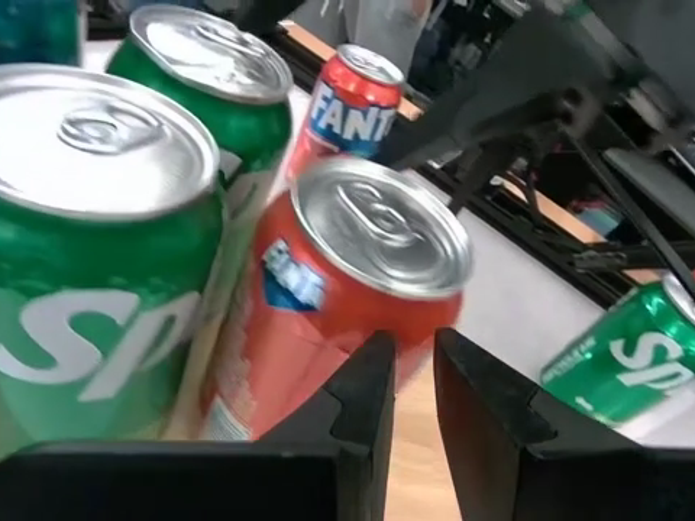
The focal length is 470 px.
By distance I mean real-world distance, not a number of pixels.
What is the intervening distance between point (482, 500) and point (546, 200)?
0.600 metres

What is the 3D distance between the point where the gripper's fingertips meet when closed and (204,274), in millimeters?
53

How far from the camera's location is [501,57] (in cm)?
13.0

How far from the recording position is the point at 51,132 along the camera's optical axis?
0.099 metres

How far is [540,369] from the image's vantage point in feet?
1.205

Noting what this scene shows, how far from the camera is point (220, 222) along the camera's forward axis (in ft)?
0.383

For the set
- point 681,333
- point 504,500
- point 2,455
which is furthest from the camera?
point 681,333

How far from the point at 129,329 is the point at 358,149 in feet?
0.934

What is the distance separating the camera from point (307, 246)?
10.5 cm

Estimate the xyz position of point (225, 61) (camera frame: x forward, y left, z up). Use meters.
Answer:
(0.149, 0.038, 0.062)

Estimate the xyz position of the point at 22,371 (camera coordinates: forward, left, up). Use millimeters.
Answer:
(110, 75, -26)

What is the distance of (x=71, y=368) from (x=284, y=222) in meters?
0.060

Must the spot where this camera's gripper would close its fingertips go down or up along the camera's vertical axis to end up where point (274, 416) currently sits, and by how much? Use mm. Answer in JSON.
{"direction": "down", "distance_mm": 24}

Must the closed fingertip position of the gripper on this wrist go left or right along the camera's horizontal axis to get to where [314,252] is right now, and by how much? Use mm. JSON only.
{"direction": "left", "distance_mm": 22}

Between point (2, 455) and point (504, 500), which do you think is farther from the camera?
point (2, 455)

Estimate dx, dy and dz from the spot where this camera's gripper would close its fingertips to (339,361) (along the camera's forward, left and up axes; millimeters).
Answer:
(7, 17, -5)

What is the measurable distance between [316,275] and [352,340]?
0.018m

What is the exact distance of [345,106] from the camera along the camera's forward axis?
344 millimetres

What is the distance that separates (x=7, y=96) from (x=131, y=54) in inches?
1.84

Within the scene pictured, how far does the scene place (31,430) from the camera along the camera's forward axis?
128 mm

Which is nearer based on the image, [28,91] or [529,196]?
[28,91]

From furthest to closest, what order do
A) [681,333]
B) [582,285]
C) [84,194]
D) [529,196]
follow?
[529,196]
[582,285]
[681,333]
[84,194]

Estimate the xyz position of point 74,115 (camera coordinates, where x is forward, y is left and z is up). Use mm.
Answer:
(105, 60, 32)

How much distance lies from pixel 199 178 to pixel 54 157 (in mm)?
28

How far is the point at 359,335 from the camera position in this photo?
0.109 meters

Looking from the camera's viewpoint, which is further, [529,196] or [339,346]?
[529,196]

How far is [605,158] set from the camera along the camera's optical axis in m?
0.699
